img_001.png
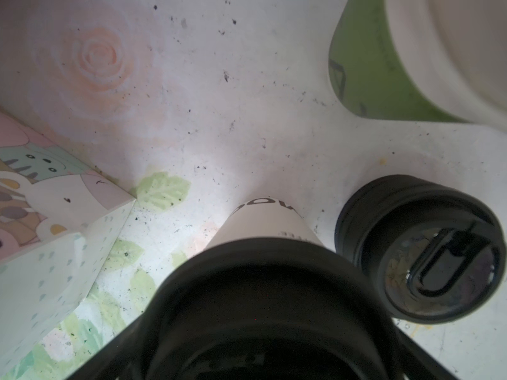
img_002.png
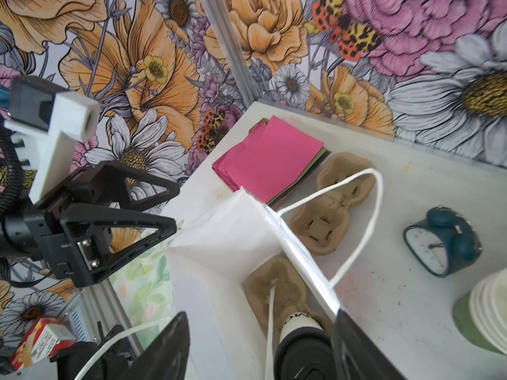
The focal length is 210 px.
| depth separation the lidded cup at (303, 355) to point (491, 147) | 153 mm |
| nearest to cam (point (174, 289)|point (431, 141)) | point (174, 289) |
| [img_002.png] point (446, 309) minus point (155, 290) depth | -216 mm |
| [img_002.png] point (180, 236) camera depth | 247 mm |
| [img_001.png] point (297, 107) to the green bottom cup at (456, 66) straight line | 112 mm |
